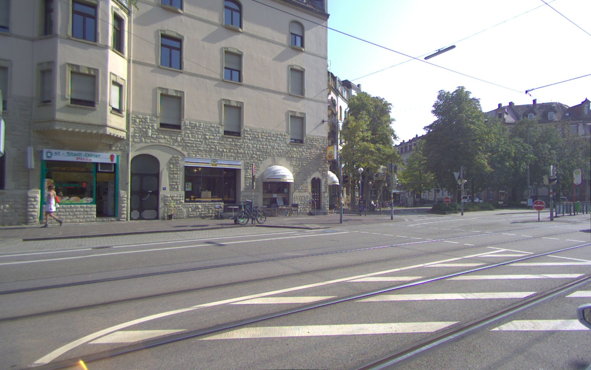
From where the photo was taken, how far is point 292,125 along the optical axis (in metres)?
22.6

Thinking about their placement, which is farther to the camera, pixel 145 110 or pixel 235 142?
pixel 235 142

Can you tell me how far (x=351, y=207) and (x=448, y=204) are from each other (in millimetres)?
9545

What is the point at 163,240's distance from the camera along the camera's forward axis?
36.3 ft

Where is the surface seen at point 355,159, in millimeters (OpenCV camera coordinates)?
(6225, -2802, 32367)

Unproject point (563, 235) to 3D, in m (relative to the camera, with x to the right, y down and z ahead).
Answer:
(9.46, 1.65, 10.80)

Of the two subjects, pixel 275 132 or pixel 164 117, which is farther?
pixel 275 132

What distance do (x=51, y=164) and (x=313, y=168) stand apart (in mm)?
16523

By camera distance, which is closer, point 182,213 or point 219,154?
point 182,213

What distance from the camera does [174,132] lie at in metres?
17.9

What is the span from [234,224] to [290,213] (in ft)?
21.1

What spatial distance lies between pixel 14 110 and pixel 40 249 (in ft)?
28.9

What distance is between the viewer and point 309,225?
15787mm

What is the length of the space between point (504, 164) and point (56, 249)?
4505cm

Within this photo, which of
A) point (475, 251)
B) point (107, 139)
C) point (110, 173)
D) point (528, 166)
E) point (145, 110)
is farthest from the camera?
point (528, 166)

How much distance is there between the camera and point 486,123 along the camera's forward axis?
127 feet

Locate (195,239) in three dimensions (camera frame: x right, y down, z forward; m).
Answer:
(-3.78, 1.85, 11.23)

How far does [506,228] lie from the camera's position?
42.7ft

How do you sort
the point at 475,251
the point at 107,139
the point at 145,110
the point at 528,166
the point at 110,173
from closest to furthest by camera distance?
1. the point at 475,251
2. the point at 107,139
3. the point at 145,110
4. the point at 110,173
5. the point at 528,166

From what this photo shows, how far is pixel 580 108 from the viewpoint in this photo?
58169mm

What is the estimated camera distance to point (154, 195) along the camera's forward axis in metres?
17.4

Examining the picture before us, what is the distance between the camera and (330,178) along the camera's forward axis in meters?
24.6

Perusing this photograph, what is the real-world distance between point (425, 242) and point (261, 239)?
536 centimetres
